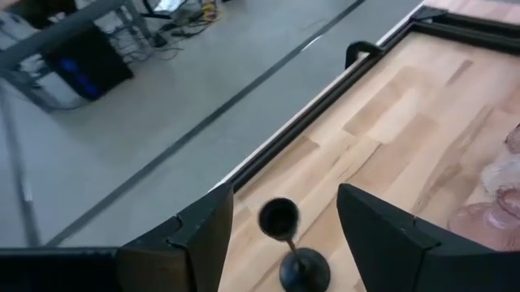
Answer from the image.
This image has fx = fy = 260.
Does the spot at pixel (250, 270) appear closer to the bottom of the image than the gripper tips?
Yes.

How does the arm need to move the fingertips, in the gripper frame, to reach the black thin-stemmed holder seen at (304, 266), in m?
0.045 m to the right, 0.211 m down and 0.177 m forward.

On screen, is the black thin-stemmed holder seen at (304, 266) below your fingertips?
Yes.

